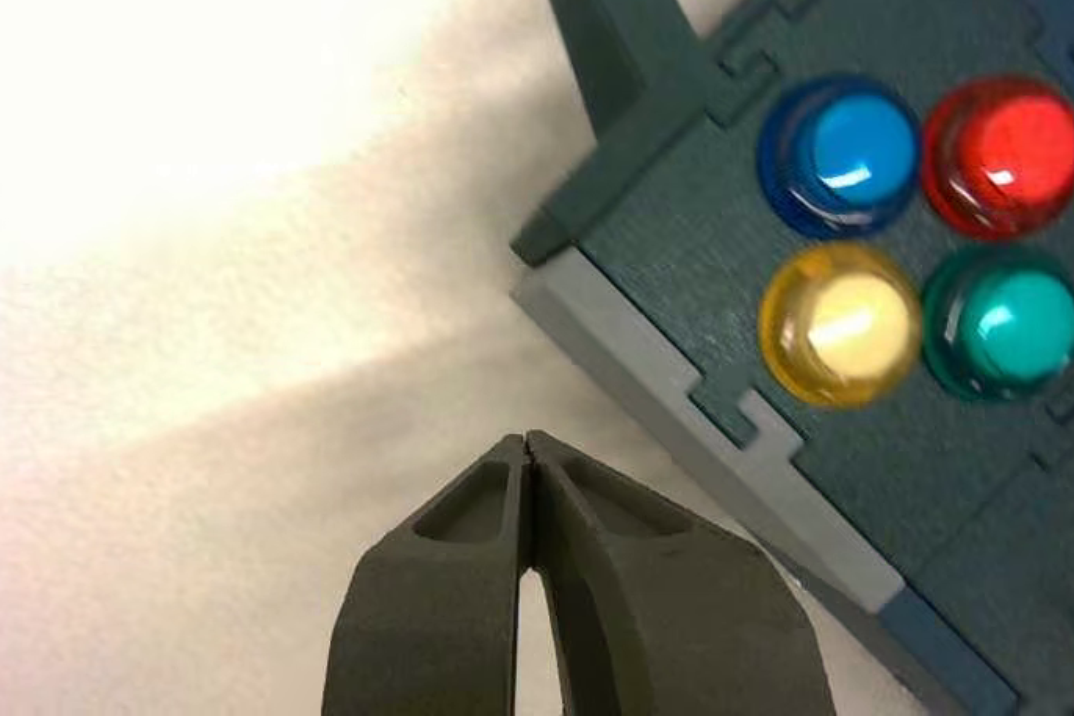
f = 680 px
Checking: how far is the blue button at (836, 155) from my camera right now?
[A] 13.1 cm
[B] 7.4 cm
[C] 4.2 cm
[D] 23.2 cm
[A]
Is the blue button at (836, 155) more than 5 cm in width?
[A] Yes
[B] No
[B]
